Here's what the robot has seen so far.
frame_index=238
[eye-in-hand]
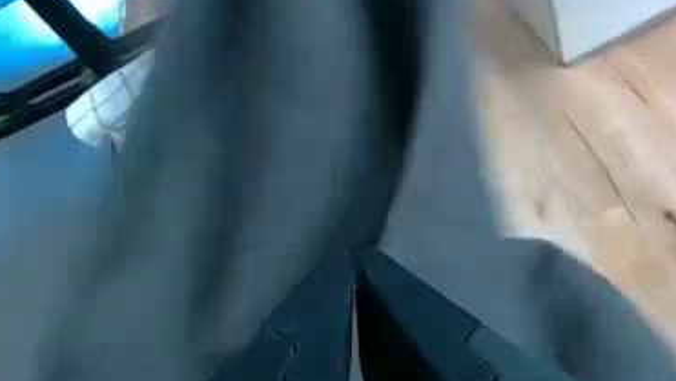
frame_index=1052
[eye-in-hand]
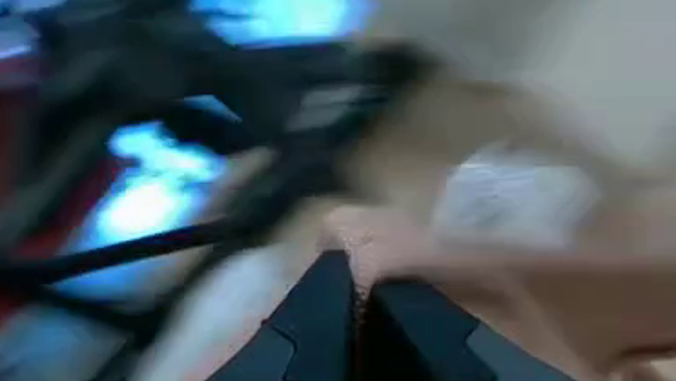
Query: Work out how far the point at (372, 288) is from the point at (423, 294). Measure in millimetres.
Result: 8
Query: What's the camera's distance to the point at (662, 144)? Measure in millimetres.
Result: 430
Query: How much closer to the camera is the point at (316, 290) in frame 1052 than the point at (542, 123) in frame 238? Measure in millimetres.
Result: 513
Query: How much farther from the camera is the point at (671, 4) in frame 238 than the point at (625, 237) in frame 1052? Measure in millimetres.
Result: 83
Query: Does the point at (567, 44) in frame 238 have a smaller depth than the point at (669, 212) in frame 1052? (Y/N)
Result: N.
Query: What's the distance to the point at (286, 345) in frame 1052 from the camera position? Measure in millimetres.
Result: 68
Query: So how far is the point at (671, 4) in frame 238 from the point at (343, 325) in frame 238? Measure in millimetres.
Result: 623
